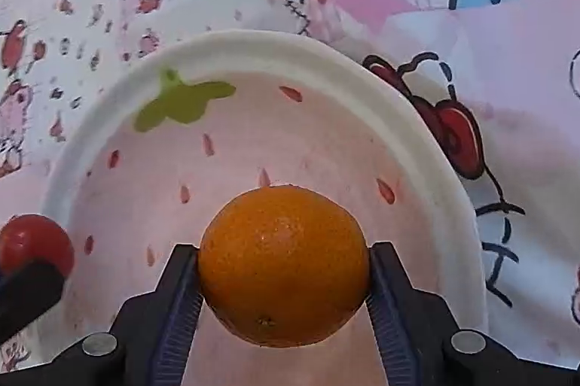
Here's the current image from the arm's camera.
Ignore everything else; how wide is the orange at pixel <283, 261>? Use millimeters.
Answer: Probably around 41 mm.
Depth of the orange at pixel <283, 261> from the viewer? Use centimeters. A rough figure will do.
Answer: Close to 10 cm.
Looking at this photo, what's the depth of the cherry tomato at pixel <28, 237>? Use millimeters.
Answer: I'd say 151 mm.
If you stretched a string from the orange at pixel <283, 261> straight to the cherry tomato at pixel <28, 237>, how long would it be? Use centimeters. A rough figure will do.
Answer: They're about 11 cm apart.
